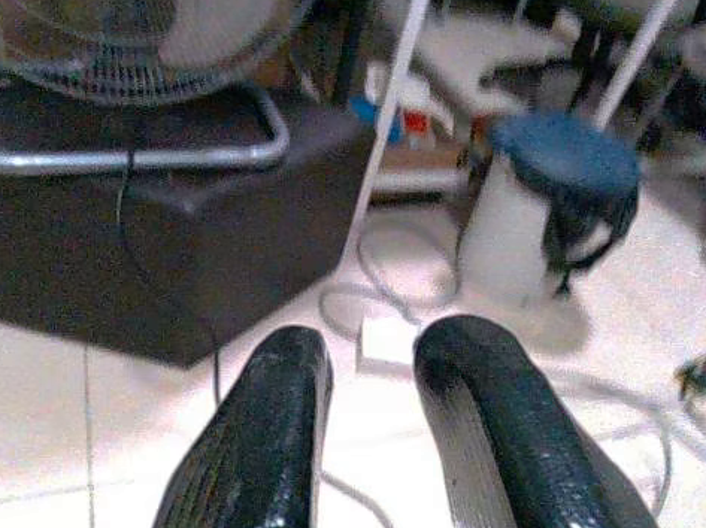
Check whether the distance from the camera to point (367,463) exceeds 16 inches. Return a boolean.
true
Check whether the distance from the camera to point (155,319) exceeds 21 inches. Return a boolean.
true
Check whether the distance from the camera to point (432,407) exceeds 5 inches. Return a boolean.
false
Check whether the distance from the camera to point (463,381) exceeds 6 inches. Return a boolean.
false
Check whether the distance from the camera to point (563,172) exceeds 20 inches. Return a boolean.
true
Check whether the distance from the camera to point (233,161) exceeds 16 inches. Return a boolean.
true
